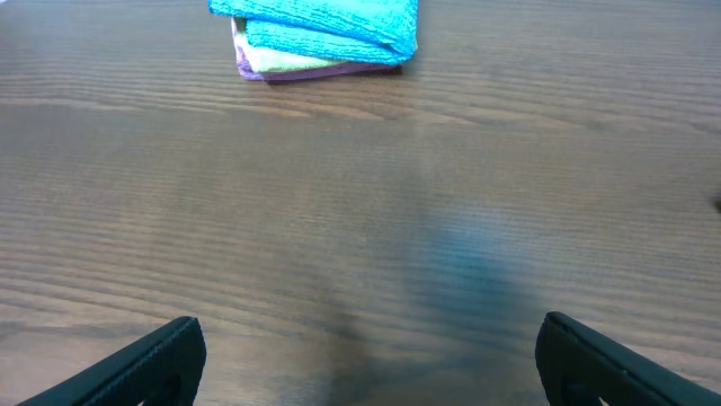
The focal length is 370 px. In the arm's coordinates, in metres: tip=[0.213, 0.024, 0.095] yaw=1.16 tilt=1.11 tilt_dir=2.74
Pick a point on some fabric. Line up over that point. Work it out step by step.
Fabric: pixel (352, 29)
Spot straight below the gripper: (366, 402)
Error right in the picture ≈ -0.009 m
Error up in the picture ≈ 0.244 m
Picture right, in the arm's axes = (cos(yaw), sin(yaw)) = (cos(1.16), sin(1.16)) = (0.399, 0.917)
Picture up, in the arm's axes = (-sin(yaw), cos(yaw)) = (-0.917, 0.399)
Move = error right * picture right + error up * picture up = -0.009 * (0.399, 0.917) + 0.244 * (-0.917, 0.399) = (-0.227, 0.089) m
New position = tip + move = (0.213, 0.024) + (-0.227, 0.089) = (-0.014, 0.113) m
Distance to move = sqrt((-0.227)^2 + 0.089^2) = 0.244 m
Lined up before the move (within 0.02 m)? 0.244 >= 0.02, so no
